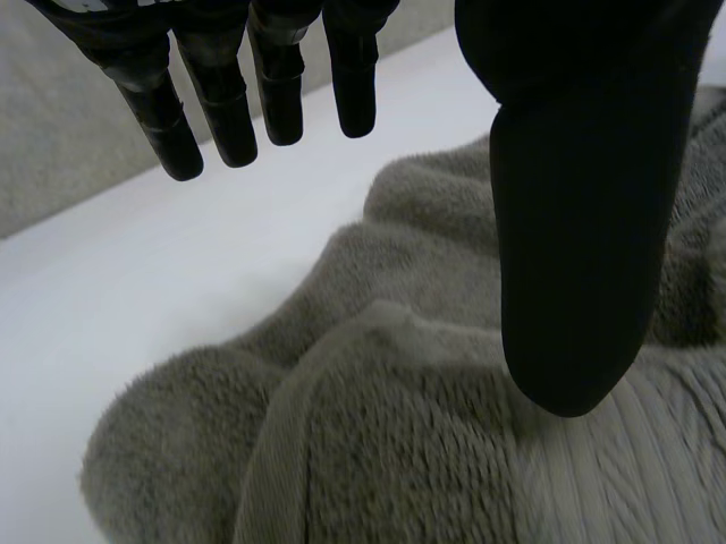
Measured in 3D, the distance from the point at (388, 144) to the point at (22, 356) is 44.1 cm.
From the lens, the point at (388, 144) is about 56.3 cm away.
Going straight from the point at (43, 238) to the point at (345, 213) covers 35.0 cm.
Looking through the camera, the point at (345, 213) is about 47.9 cm away.
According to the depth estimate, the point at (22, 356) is 37.9 cm from the camera.
